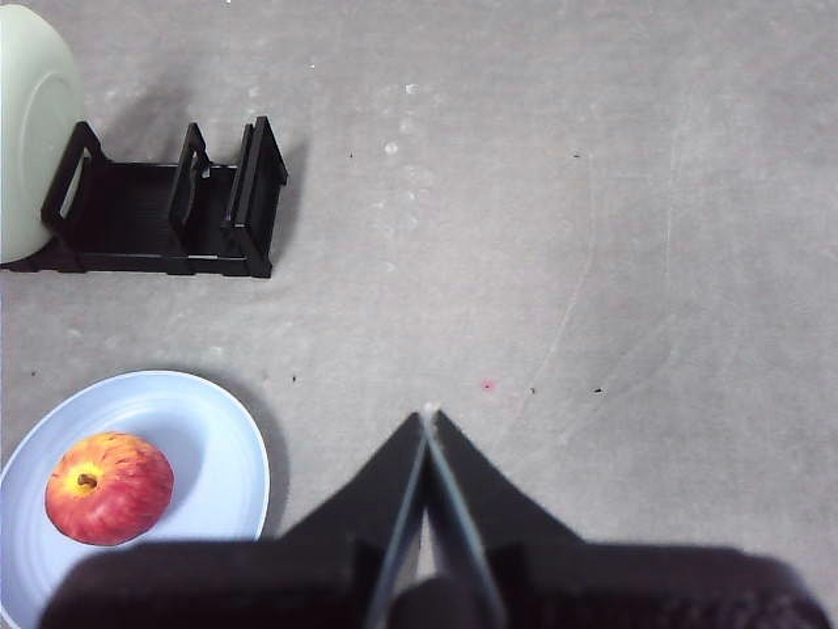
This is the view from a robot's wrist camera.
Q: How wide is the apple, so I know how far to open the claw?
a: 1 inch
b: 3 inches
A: b
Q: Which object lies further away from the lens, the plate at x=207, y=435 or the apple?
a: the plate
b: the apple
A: a
